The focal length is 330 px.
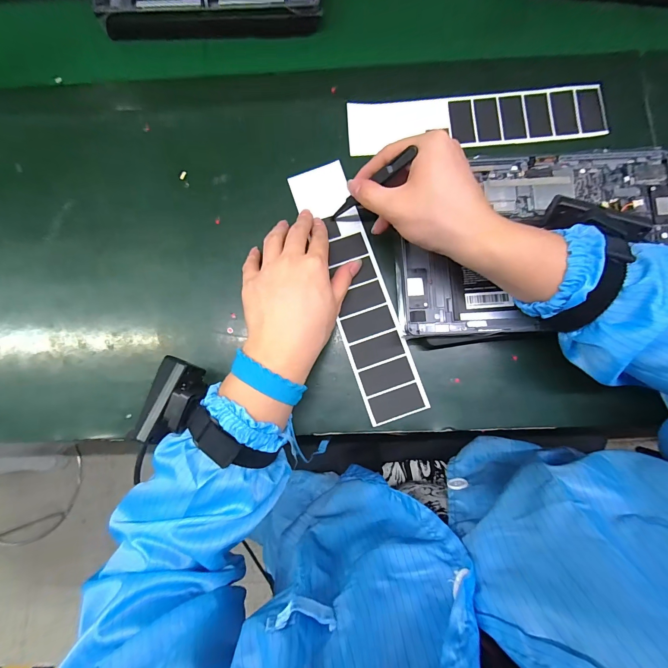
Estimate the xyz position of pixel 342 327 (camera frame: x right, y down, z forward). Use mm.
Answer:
(8, -6, 324)

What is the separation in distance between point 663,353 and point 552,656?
0.676ft

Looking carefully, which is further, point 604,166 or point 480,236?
point 604,166

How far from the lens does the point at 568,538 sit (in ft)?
0.630

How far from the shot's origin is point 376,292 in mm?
329

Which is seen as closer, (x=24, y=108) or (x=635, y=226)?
(x=635, y=226)

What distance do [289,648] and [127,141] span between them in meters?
0.471

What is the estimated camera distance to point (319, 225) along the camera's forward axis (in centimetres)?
33.0

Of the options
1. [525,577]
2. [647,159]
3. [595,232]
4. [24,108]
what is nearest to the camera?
[525,577]

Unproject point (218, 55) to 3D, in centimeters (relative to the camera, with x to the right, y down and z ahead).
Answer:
(-13.3, -32.3, 38.0)

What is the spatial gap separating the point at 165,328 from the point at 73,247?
0.424 feet

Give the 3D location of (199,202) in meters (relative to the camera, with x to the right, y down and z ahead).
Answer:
(-0.143, -0.139, 0.346)

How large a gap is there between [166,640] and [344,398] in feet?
0.685

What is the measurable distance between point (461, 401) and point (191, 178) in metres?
0.363

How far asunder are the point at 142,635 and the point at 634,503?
1.091ft

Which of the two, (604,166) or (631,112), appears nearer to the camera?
(604,166)

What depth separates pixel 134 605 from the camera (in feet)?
0.756

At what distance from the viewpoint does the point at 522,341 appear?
0.326 m

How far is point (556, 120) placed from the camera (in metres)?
0.346

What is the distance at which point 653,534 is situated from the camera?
0.188 m

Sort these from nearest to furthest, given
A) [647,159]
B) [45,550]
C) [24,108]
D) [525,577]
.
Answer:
[525,577] < [647,159] < [24,108] < [45,550]

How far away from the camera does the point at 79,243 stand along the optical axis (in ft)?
1.113

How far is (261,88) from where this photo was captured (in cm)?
36.7
